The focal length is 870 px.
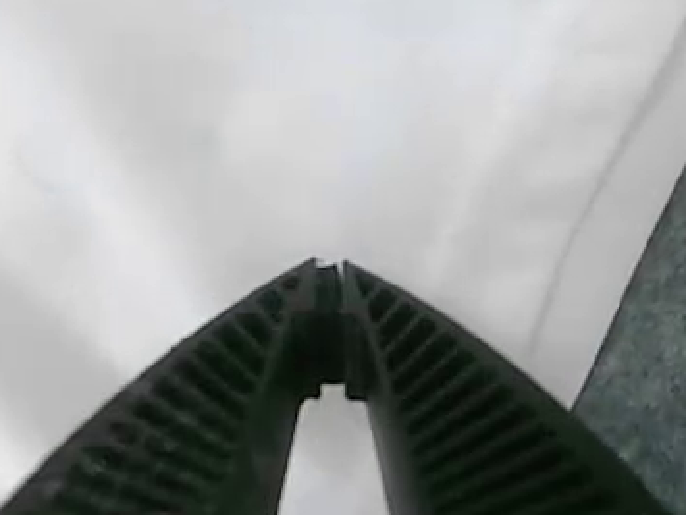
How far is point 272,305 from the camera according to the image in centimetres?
12.0

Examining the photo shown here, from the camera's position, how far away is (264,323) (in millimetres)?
115

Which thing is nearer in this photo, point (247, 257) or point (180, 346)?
point (180, 346)

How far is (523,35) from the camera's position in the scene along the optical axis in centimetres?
12.5

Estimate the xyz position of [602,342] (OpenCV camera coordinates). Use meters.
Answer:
(0.041, 0.013, 0.138)

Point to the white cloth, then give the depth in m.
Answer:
(172, 10), 0.124 m

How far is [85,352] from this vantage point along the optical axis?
13.2 centimetres

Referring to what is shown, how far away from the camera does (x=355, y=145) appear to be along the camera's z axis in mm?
128

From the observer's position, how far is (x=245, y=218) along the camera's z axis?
13.0 centimetres

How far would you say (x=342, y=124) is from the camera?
12.8cm

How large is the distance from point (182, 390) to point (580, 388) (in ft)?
0.219

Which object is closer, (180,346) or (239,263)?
(180,346)

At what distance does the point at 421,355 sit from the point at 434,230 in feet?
0.097

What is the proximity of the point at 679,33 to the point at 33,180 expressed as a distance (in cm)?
9.7

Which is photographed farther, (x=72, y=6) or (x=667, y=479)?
(x=667, y=479)

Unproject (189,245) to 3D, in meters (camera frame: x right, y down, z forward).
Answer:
(-0.023, -0.002, 0.130)

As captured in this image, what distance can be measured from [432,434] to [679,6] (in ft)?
0.246

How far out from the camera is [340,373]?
12.4 cm
